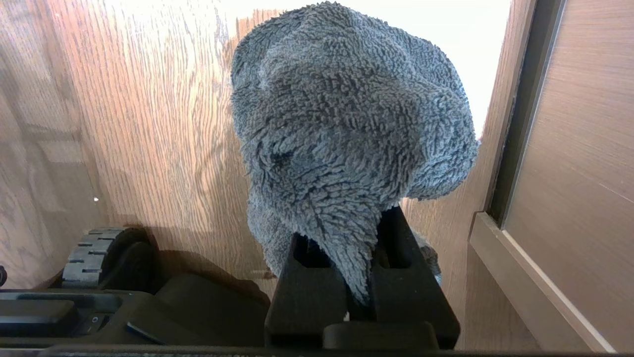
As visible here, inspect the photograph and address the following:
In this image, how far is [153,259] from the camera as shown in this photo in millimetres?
531

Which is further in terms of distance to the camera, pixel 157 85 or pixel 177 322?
pixel 157 85

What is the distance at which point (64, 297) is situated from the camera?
1.201ft

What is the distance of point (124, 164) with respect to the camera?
1.598ft

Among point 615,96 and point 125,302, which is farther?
point 125,302

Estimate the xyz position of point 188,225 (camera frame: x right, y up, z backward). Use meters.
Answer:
(-0.207, -0.081, -0.528)

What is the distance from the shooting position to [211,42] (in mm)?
416

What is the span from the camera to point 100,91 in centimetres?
44.4

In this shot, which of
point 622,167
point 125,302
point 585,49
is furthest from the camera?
point 125,302

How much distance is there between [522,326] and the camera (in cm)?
62.6

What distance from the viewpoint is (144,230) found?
1.751 feet

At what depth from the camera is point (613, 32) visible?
27.3 centimetres

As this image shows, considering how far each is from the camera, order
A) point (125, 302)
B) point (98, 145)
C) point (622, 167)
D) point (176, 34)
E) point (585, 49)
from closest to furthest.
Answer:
1. point (622, 167)
2. point (585, 49)
3. point (125, 302)
4. point (176, 34)
5. point (98, 145)

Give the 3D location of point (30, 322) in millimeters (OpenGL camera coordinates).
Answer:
(-292, -152, -326)

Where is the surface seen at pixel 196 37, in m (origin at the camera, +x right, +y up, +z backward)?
(-0.152, 0.181, -0.414)

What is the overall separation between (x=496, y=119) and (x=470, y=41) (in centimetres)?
11.9

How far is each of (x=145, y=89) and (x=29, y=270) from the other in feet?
1.416

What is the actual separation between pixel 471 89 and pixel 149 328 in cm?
49.6

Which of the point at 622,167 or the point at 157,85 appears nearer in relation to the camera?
the point at 622,167

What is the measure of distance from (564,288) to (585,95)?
0.198 meters

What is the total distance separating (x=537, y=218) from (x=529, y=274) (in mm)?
67

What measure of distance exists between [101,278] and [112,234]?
65 mm

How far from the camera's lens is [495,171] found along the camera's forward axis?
486 millimetres
